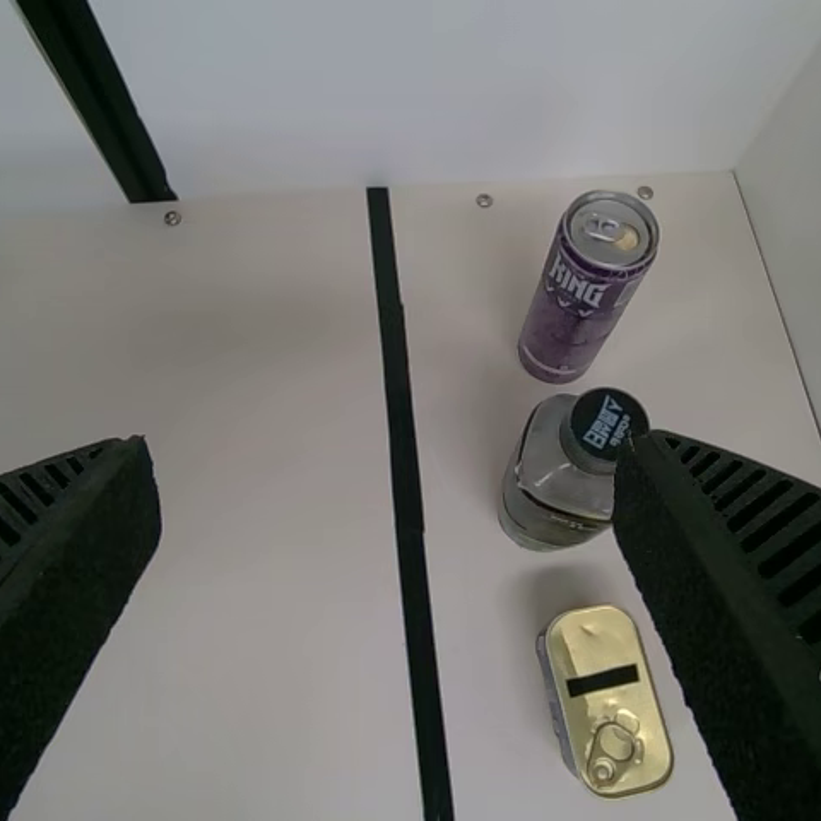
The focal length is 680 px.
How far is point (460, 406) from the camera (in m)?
0.492
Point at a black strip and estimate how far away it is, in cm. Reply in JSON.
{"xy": [65, 29], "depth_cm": 40.4}
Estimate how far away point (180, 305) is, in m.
0.512
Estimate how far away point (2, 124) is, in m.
0.462
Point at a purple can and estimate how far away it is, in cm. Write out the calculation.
Position in the image: (606, 243)
Edge pixels: (545, 273), (627, 302)
Size in the image = √((627 - 545)² + (302 - 273)²) = 87 px
Physical size ≈ 5.1 cm
Depth = focal length · physical size / size in the image = 680 · 5.1 / 87 = 39.9 cm
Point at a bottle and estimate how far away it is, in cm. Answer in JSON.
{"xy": [560, 486], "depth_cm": 34.1}
